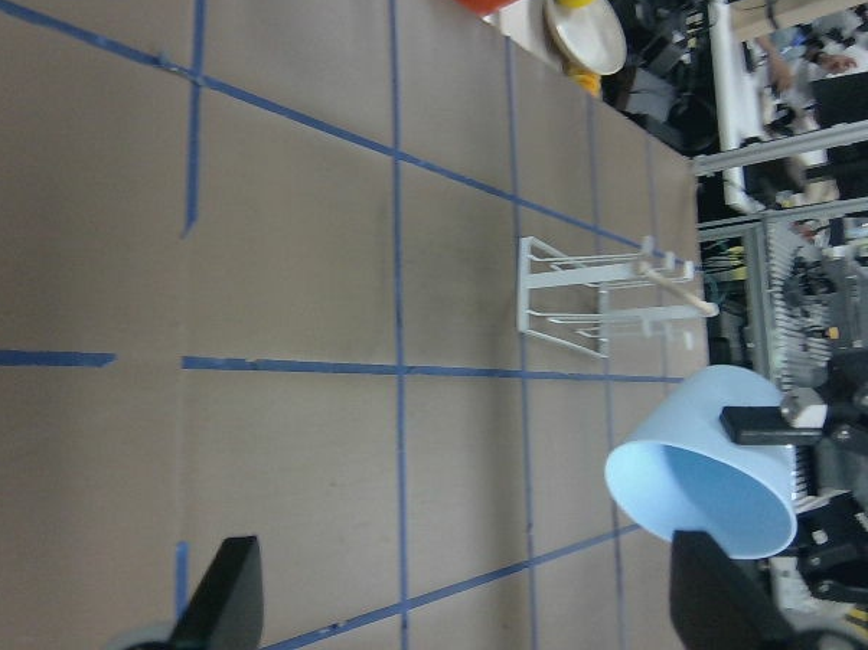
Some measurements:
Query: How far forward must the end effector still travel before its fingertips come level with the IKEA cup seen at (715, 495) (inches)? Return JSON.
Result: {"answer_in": 10.3}
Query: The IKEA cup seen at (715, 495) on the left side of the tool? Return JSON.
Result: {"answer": false}
